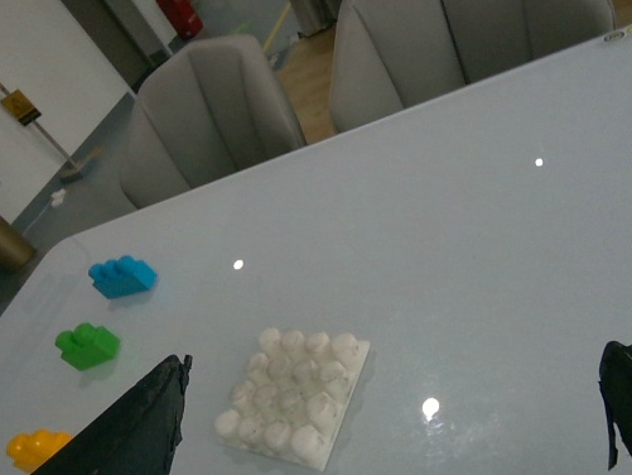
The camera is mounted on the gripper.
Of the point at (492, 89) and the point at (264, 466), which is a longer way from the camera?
The point at (492, 89).

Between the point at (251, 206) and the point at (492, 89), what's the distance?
0.411 metres.

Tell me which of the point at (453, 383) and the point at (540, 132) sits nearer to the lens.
The point at (453, 383).

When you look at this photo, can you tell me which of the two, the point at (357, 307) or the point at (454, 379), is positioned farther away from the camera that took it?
The point at (357, 307).

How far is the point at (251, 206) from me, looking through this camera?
0.826 metres.

